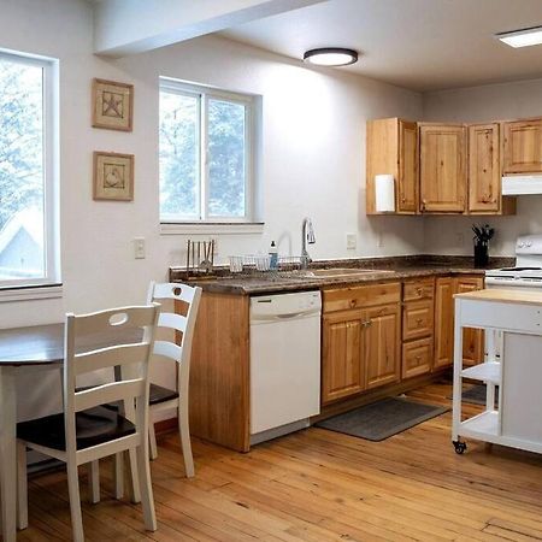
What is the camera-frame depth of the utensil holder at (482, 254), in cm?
561.3
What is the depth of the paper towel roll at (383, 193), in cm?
520.7
